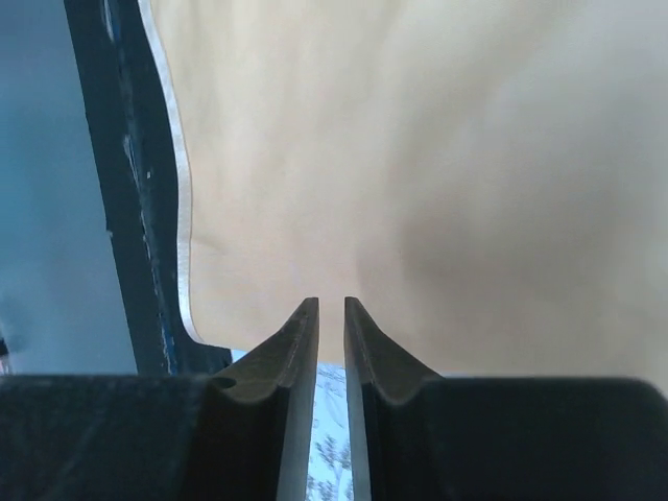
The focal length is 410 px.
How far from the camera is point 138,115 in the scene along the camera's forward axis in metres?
0.273

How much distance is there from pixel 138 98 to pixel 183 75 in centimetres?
5.2

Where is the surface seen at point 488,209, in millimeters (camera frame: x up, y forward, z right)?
(17, 156, 59)

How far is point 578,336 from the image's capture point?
0.487ft

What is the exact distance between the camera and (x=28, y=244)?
0.444m

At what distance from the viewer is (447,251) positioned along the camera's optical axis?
17.0cm

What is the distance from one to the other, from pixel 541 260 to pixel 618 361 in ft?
0.142

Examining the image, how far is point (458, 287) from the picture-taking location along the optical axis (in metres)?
0.170

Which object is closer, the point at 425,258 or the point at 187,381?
the point at 187,381

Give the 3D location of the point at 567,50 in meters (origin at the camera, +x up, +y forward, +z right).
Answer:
(0.066, 0.130, 0.075)

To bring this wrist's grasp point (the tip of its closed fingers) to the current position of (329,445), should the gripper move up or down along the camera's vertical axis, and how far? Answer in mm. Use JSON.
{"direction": "down", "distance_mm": 94}

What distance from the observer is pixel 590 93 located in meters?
0.130

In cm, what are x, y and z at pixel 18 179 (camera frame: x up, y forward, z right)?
(7.8, 41.7, -32.6)

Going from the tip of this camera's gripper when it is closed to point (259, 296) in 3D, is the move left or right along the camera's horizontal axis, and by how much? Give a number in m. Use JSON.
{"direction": "left", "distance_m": 0.043}

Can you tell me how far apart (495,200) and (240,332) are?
6.63 inches

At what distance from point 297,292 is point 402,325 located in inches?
2.48

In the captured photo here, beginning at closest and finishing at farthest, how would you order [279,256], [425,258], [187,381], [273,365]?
[187,381]
[273,365]
[425,258]
[279,256]

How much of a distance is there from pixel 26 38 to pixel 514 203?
0.402 meters

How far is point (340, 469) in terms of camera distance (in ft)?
0.794

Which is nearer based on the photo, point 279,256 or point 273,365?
point 273,365

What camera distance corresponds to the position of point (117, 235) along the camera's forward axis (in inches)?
12.79

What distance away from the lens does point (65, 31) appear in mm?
299

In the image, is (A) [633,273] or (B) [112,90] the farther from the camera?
(B) [112,90]

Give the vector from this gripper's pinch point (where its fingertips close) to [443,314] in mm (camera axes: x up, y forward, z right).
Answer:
(-7, 28, 48)

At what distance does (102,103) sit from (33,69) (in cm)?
10.9

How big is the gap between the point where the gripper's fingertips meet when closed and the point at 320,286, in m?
0.065

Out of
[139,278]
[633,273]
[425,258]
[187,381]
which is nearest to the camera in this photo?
[187,381]
